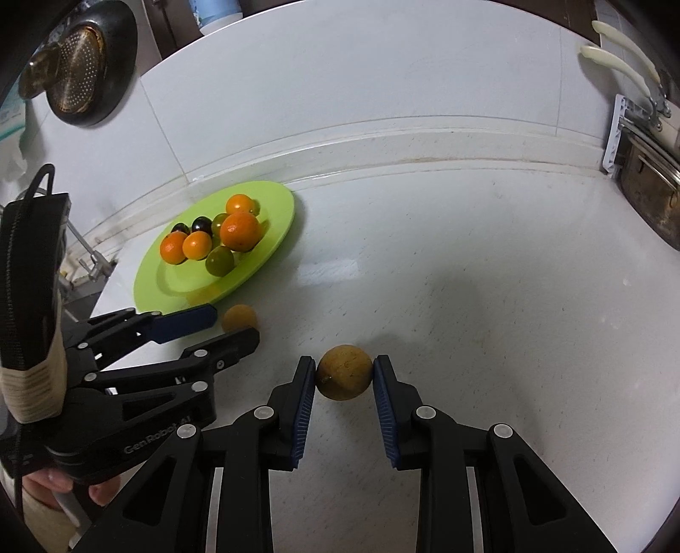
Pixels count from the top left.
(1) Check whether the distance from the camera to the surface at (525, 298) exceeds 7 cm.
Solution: yes
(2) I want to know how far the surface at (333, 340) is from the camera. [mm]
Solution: roughly 175 mm
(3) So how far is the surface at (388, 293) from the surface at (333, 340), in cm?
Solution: roughly 5.3 cm
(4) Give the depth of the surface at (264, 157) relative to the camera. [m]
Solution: roughly 0.309 m
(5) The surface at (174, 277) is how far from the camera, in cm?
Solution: roughly 25.1 cm
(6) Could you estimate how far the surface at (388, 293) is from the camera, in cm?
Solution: roughly 19.0 cm
